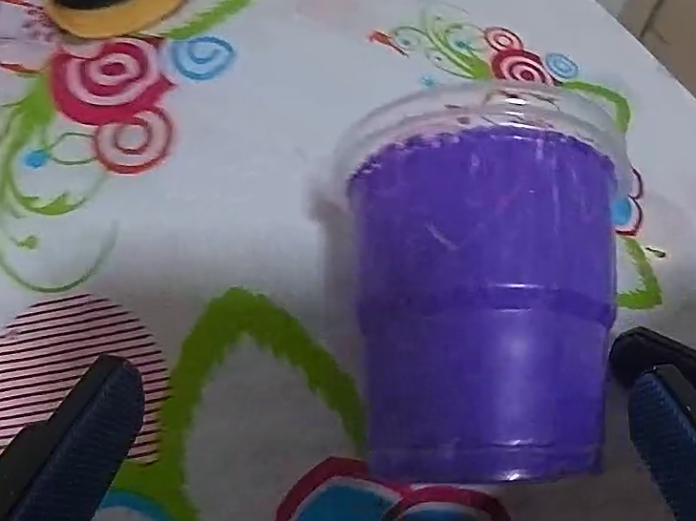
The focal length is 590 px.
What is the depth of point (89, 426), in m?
0.087
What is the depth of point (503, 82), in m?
0.233
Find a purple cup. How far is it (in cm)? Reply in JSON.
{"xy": [483, 192], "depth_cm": 12.1}
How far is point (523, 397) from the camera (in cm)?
11.0
